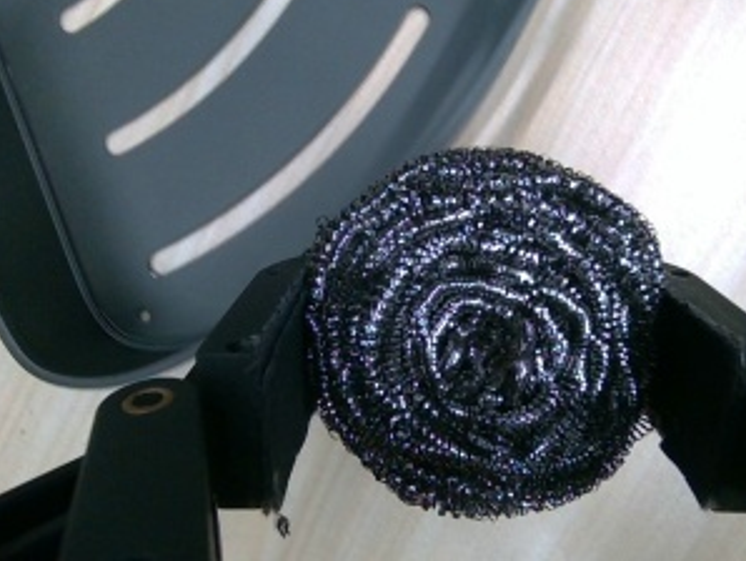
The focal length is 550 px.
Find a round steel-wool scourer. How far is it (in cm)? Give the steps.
Location: (486, 274)
Edges: (464, 514), (497, 152)
Size in the image = sqrt((497 - 464)**2 + (514 - 152)**2) = 364 px
Actual size ~ 5.4 cm
Distance = focal length * actual size / size in the image = 550 * 5.4 / 364 = 8.2 cm
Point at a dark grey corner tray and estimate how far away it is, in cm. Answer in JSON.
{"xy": [23, 91], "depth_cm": 17.2}
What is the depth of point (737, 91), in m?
0.17
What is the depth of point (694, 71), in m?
0.17
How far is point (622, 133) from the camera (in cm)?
16.8
